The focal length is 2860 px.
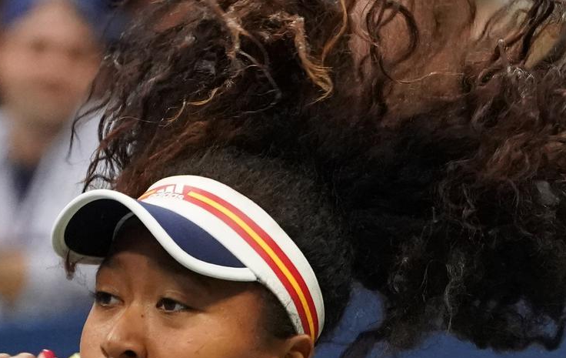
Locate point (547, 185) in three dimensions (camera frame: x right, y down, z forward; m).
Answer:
(0.40, 0.01, 4.31)

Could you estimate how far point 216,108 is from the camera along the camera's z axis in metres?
4.33

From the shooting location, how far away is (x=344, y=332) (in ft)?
15.1

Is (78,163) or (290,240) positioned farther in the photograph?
(78,163)

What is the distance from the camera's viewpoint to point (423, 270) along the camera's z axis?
4289 millimetres

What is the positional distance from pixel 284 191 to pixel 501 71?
1.38 ft

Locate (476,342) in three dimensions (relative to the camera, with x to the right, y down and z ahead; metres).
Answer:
(0.30, 0.26, 4.47)

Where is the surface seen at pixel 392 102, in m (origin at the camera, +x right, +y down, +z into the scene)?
(0.17, -0.12, 4.33)

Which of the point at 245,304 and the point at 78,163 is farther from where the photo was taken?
the point at 78,163

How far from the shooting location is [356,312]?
4.48 m

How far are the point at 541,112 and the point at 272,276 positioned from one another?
62 cm

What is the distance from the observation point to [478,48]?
4.46 metres

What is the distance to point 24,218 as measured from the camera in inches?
314

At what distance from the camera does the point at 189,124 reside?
4.38 m

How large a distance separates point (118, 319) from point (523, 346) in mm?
840

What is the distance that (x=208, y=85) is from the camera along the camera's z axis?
14.5ft

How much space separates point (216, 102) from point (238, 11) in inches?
5.6

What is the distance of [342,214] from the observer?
428cm

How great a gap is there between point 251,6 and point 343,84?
184 mm

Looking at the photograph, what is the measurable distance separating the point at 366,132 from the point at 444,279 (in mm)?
251

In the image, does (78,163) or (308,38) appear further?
(78,163)
